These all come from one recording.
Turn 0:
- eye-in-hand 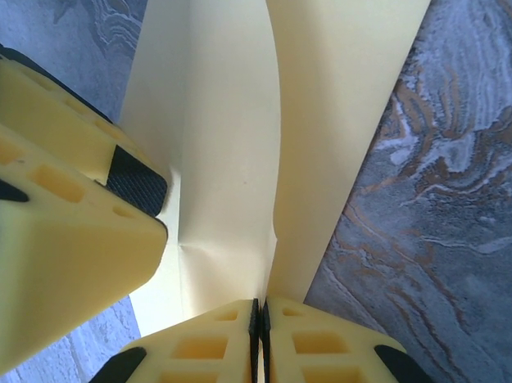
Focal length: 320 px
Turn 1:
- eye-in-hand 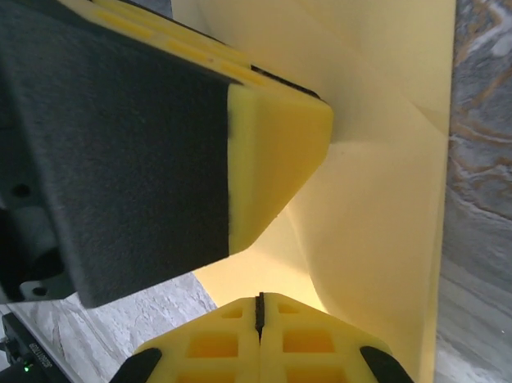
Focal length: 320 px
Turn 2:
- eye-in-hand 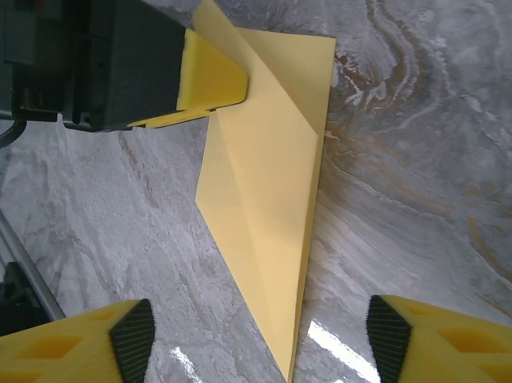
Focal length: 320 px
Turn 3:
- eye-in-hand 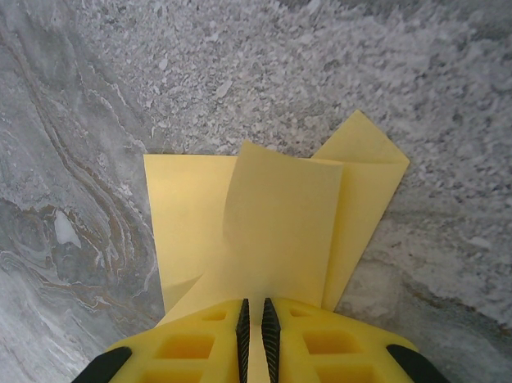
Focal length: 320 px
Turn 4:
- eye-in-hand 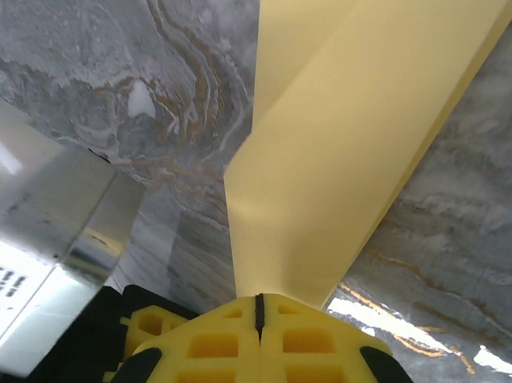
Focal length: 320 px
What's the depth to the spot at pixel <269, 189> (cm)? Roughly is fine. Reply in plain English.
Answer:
Approximately 12 cm.
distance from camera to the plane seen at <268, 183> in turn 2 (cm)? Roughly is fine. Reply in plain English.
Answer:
The camera is 18 cm from the plane seen at <268, 183> in turn 2.
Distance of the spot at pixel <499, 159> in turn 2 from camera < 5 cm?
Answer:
no
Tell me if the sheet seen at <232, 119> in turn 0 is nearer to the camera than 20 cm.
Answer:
yes
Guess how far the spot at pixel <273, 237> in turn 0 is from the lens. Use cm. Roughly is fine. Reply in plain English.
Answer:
Estimated at 9 cm.
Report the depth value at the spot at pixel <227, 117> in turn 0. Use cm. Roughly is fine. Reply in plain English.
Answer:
Around 10 cm.
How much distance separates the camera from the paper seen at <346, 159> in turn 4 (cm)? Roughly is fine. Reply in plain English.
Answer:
Looks like 10 cm.
